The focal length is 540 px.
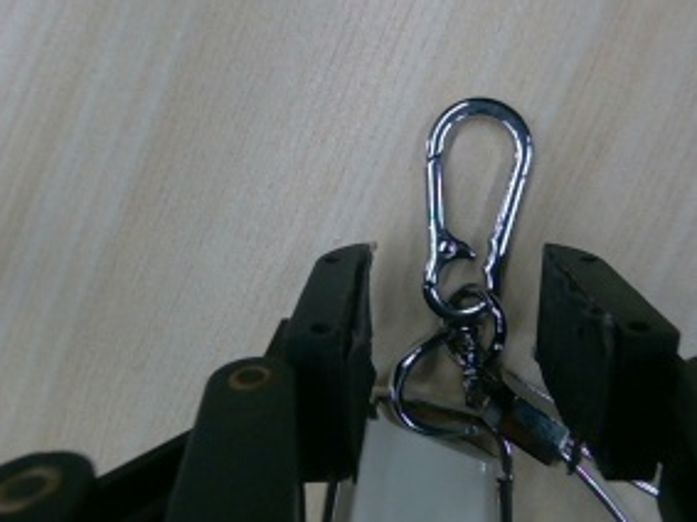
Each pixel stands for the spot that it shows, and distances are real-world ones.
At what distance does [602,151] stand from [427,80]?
0.040 meters

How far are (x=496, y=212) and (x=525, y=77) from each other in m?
0.029

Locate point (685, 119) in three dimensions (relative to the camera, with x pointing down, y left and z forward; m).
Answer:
(-0.029, -0.070, 0.102)

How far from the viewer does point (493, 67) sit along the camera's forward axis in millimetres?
109

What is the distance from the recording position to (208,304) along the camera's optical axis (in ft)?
0.416

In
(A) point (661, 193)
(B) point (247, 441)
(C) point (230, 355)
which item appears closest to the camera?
(B) point (247, 441)

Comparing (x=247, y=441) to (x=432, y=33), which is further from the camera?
(x=432, y=33)

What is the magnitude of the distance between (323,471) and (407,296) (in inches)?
1.96

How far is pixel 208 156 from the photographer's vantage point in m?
0.124

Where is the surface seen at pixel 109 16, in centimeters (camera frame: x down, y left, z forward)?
(-5.5, 5.3, 12.6)

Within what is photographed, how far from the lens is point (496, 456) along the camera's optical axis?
0.356ft

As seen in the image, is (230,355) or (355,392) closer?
(355,392)

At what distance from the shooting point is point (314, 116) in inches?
4.65

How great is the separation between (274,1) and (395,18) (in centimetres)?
2.7

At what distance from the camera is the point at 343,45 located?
115 millimetres

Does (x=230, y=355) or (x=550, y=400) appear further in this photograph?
(x=230, y=355)

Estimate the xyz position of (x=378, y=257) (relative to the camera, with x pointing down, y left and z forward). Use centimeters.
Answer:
(-0.1, -0.7, 11.8)

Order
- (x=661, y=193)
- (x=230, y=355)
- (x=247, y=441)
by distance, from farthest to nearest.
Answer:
(x=230, y=355), (x=661, y=193), (x=247, y=441)

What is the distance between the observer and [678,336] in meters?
0.063

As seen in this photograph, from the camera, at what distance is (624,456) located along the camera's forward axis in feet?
0.227

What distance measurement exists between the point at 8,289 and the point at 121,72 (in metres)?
0.058

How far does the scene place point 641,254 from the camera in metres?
0.106
